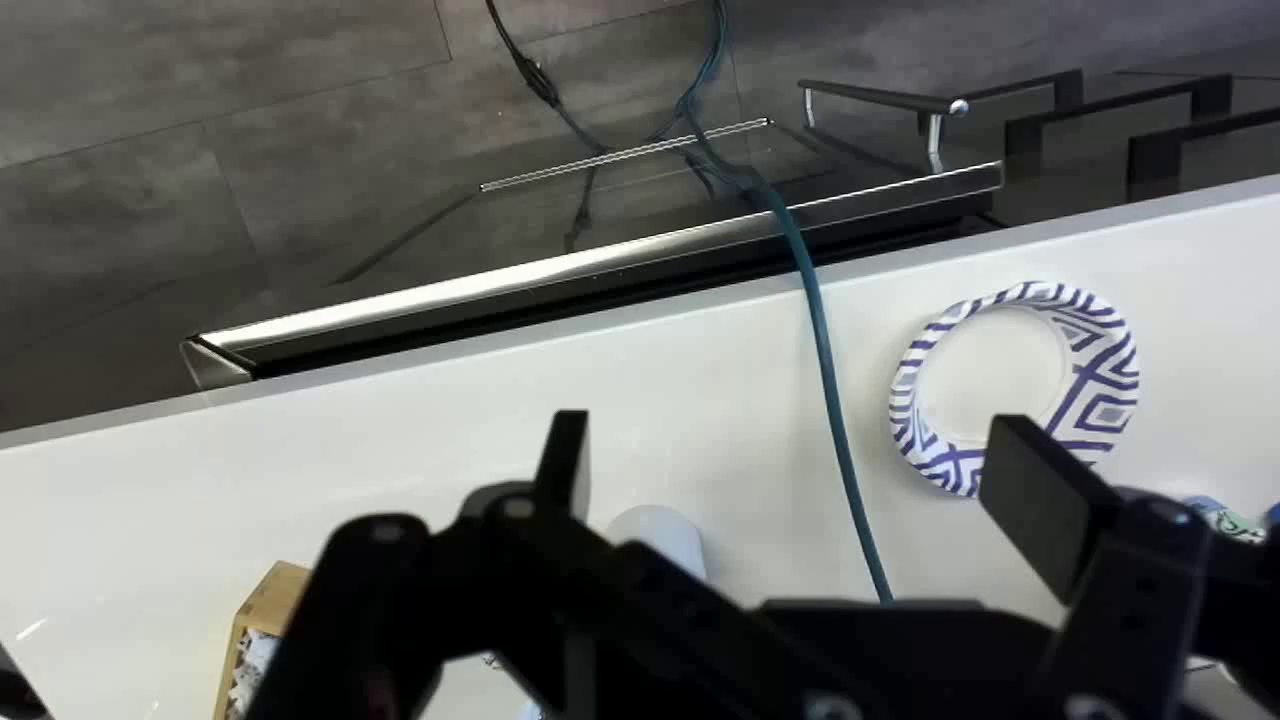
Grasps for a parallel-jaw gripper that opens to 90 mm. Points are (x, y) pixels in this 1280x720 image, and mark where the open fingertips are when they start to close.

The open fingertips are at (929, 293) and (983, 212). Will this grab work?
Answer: No

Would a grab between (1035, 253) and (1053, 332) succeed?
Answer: No

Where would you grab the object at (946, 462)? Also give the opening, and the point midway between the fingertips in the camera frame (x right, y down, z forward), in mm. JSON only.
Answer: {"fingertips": [[1034, 334], [1102, 278]], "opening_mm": 50, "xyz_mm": [264, -35, 459]}

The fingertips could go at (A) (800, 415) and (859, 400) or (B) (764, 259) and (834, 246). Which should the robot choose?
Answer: A

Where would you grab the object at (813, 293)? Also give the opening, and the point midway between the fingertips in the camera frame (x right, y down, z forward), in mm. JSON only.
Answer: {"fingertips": [[807, 413], [852, 404]], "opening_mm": 29, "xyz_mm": [120, 30, 482]}

